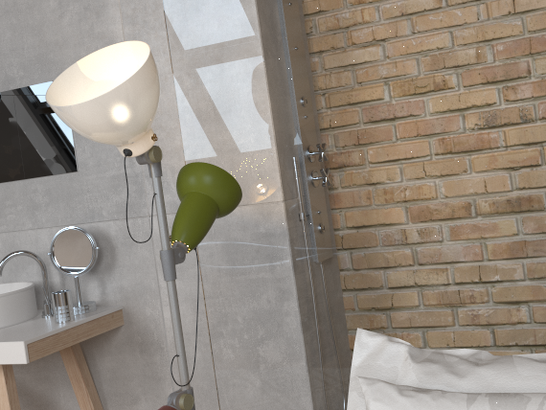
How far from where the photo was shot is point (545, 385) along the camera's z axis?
175 centimetres

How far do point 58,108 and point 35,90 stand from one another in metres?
1.70

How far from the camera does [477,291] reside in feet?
6.97

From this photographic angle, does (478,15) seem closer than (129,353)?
Yes

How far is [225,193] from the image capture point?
2187 millimetres

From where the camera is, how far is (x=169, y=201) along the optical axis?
3230 millimetres

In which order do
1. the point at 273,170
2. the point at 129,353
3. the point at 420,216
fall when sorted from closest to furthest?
the point at 420,216
the point at 273,170
the point at 129,353

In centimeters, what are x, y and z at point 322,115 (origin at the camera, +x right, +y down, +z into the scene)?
(13, -24, 225)

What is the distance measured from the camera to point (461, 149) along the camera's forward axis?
210 cm

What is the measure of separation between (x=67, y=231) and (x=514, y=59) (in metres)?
1.94

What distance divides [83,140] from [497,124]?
6.07 ft

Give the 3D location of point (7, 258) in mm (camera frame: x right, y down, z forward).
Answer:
(-1059, 211, 3379)

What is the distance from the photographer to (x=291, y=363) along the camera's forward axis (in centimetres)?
237

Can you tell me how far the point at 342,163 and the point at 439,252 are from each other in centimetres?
34

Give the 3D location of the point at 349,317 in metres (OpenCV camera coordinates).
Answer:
(0.20, 0.30, 2.28)

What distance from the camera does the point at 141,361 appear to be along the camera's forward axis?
11.0 ft

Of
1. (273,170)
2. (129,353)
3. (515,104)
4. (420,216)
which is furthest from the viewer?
(129,353)

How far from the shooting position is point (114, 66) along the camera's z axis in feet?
6.65

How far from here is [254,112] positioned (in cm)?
233

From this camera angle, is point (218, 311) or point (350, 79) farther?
point (218, 311)

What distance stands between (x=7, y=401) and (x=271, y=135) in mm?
1488

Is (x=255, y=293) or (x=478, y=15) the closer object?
(x=478, y=15)

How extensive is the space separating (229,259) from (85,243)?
1071 millimetres
